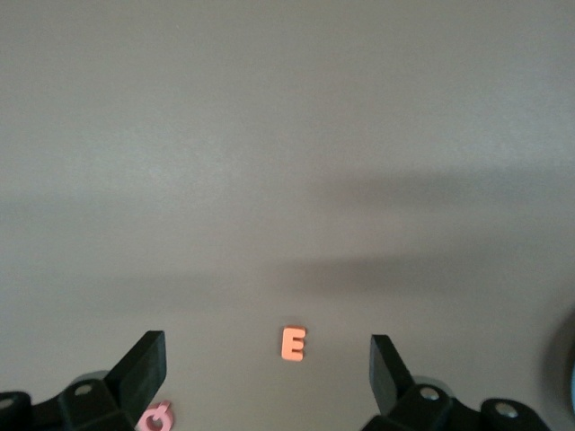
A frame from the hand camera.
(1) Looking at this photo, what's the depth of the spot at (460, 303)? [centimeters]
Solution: Estimated at 32.3 centimeters.
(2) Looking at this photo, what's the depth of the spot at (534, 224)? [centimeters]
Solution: Estimated at 31.1 centimeters.
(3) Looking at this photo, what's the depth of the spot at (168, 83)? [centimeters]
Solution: Estimated at 30.8 centimeters.
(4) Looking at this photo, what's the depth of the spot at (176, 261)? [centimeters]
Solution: Estimated at 32.9 centimeters.
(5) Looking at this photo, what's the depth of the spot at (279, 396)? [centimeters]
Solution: Estimated at 34.2 centimeters.
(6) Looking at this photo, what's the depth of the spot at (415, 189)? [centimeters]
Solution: Estimated at 31.1 centimeters.
